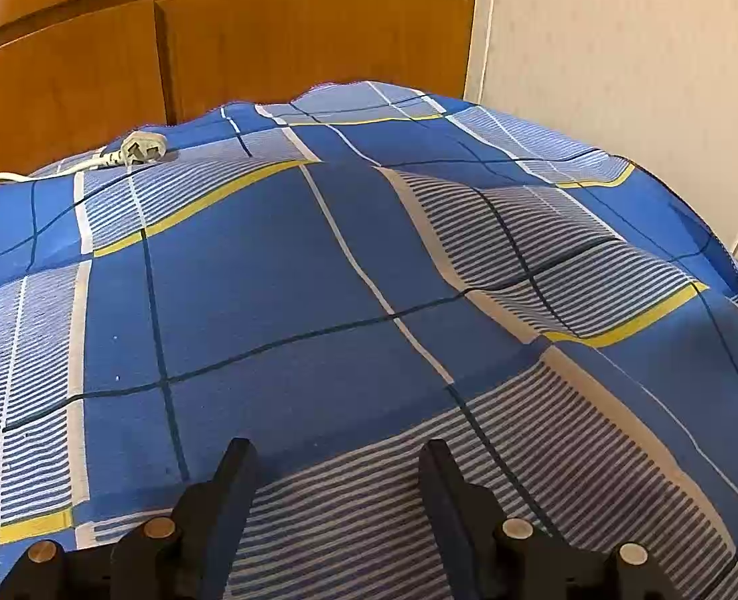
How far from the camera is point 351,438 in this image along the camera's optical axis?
12.5 centimetres

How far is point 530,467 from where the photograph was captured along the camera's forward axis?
0.117m

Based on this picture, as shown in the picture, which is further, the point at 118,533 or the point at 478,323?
the point at 478,323

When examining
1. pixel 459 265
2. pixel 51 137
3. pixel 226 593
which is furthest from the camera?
pixel 51 137

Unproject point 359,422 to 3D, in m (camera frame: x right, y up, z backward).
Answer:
(-0.003, -0.040, -0.130)

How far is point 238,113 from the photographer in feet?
1.228

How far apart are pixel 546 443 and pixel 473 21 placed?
22.23 inches

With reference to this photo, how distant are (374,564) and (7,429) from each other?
144mm

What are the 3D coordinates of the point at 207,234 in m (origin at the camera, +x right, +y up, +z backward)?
(-0.082, 0.035, -0.200)

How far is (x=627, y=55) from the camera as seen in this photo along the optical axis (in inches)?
12.18

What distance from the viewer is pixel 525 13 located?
0.395 meters

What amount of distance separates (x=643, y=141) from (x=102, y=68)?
546mm

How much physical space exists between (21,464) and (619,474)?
0.658ft

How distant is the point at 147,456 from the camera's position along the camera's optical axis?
0.363ft

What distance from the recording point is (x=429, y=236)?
201mm

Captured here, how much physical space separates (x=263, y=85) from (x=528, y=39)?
325 millimetres

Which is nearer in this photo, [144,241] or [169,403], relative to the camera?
[169,403]

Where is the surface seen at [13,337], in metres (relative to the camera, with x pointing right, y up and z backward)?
(-0.170, -0.013, -0.142)

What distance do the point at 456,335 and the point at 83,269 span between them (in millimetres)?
191

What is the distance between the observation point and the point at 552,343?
0.146 metres

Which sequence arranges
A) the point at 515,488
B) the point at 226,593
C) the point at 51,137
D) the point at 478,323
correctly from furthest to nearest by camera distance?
the point at 51,137 > the point at 478,323 > the point at 515,488 > the point at 226,593

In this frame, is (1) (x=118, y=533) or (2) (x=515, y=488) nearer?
(1) (x=118, y=533)

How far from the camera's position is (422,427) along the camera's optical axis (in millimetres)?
130
